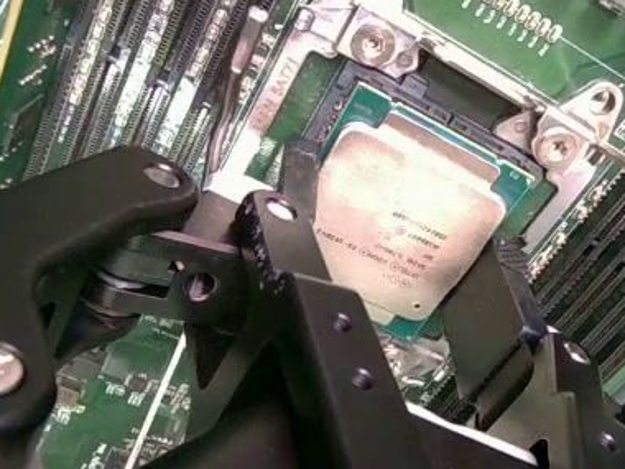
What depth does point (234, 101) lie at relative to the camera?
14.1 cm

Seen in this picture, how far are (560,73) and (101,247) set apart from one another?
0.099 metres

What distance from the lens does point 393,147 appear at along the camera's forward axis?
5.38 inches

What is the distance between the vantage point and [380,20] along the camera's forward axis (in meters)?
0.128

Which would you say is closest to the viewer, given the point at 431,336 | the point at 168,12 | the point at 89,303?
the point at 89,303

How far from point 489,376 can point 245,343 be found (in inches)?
2.03

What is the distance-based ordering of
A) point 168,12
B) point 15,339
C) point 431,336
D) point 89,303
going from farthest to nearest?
point 431,336
point 168,12
point 89,303
point 15,339

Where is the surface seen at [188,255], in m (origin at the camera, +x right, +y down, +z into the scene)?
(-0.020, 0.004, 0.106)

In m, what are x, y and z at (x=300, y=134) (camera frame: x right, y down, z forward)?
(-0.002, -0.022, 0.144)

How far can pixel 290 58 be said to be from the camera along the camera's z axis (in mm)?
136

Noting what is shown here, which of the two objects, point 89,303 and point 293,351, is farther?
point 89,303

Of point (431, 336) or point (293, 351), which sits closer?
point (293, 351)

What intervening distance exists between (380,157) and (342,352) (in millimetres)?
66

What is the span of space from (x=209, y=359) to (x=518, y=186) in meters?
0.079

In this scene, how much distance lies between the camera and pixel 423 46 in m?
0.130

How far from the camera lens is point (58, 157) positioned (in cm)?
14.7

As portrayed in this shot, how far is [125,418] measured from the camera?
0.192 meters

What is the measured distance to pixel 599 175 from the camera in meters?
0.147

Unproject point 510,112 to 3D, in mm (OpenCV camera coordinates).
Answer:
(43, -26, 140)

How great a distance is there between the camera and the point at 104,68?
0.137 meters

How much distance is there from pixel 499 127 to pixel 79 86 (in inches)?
3.52

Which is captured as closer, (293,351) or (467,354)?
(293,351)
